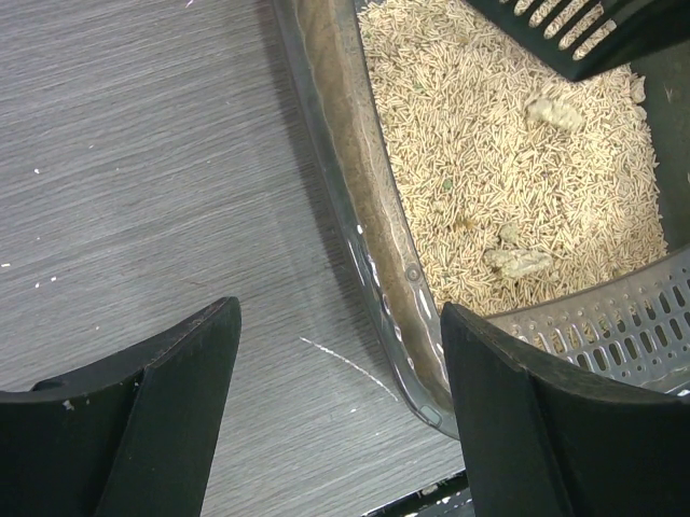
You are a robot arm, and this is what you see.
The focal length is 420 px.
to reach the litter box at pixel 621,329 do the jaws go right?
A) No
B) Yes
B
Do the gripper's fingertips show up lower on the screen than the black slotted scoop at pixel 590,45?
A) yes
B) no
A
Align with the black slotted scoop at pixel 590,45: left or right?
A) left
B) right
B
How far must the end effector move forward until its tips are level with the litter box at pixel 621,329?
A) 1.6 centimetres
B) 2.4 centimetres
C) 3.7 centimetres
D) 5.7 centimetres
C
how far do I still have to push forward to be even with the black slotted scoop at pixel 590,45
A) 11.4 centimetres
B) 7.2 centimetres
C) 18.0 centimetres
C
